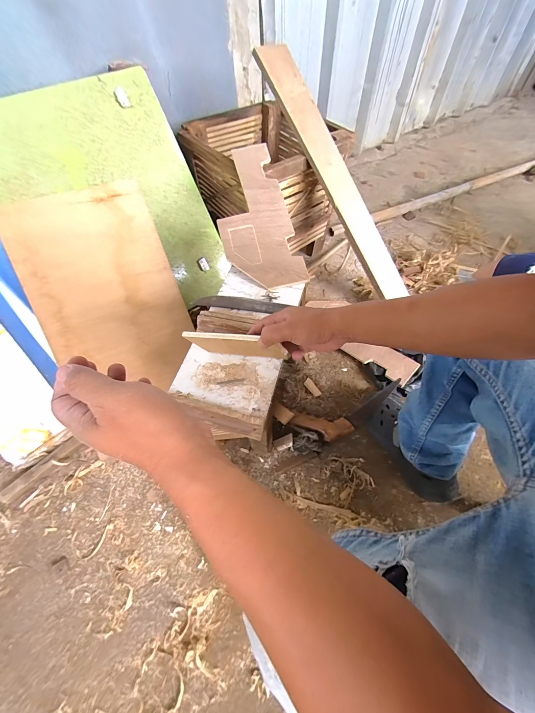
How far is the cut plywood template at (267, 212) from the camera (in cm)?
64.1
